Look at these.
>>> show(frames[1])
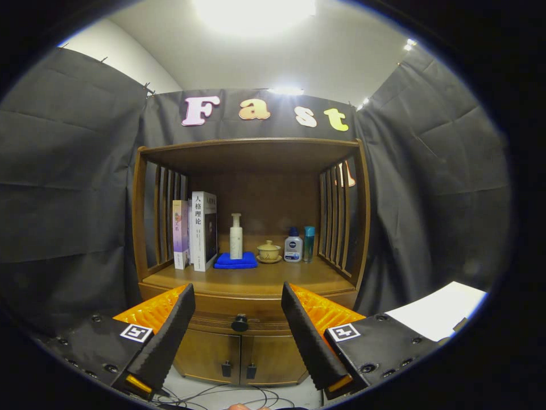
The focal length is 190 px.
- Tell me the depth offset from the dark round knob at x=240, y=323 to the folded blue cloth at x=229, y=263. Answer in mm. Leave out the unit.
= 220
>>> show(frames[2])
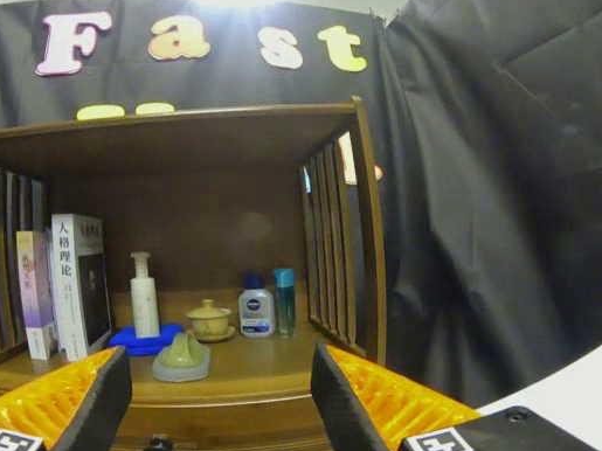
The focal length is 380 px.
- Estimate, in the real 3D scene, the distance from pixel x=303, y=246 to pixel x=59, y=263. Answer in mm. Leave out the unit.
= 457
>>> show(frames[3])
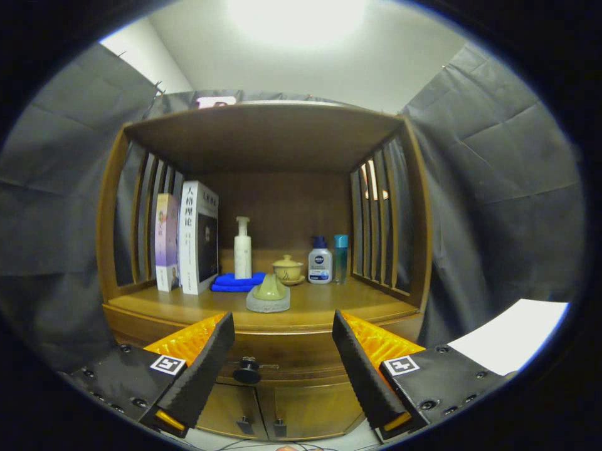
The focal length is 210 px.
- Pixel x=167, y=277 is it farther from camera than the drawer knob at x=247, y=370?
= Yes
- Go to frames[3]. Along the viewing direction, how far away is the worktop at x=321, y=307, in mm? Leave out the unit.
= 322
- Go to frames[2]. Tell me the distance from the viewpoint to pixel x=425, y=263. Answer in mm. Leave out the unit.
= 1244
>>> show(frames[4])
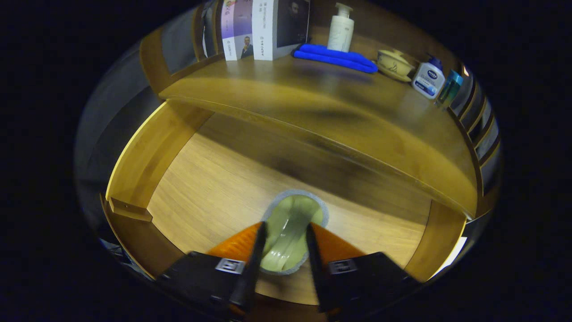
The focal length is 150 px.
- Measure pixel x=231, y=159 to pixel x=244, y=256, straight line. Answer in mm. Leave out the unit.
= 159
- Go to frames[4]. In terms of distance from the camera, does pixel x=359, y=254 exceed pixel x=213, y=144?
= No
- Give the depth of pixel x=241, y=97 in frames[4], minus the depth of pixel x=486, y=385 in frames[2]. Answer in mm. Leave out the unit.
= -831
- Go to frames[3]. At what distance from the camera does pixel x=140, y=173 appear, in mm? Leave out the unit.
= 329
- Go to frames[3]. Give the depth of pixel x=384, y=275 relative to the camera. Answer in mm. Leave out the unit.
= 408
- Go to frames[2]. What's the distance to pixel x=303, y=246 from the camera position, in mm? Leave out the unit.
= 767
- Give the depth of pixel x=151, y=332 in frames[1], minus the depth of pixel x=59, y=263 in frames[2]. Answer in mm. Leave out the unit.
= -424
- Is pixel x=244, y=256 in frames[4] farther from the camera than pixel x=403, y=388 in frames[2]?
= No
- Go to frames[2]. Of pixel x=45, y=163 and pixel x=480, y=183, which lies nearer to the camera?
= pixel x=45, y=163
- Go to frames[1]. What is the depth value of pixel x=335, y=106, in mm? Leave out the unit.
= 1467
